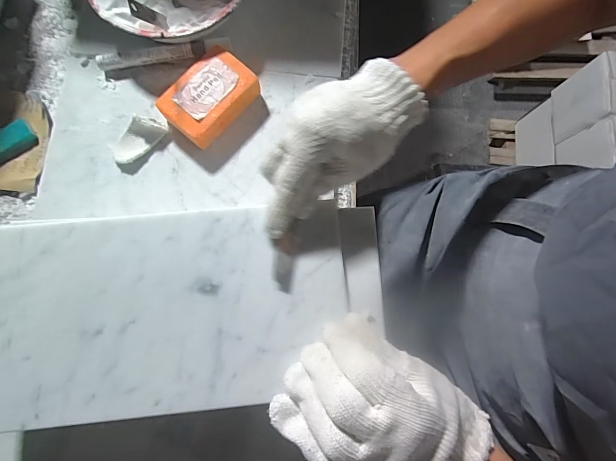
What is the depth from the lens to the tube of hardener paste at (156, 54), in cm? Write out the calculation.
Opposite edges: (96, 63), (204, 49)
Physical size parallel to the image plane ≈ 11.9 cm
Apparent size = √((204 - 96)² + (63 - 49)²) = 109 px
Focal length ≈ 330 px
Depth = focal length × physical size / apparent size = 330 × 11.9 / 109 = 36.0 cm
